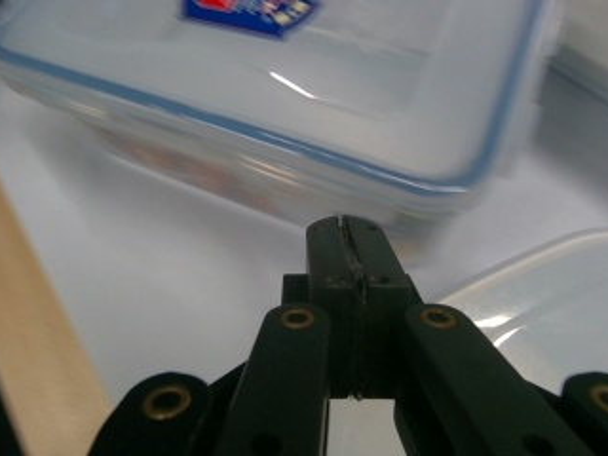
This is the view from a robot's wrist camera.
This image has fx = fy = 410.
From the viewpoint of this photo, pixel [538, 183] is 18 cm away.
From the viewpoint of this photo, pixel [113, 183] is 20 cm away.
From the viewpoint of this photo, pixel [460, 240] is 17 cm away.
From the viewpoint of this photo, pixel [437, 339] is 7 cm away.
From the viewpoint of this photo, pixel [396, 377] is 8 cm away.
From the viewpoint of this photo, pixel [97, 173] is 21 cm away.
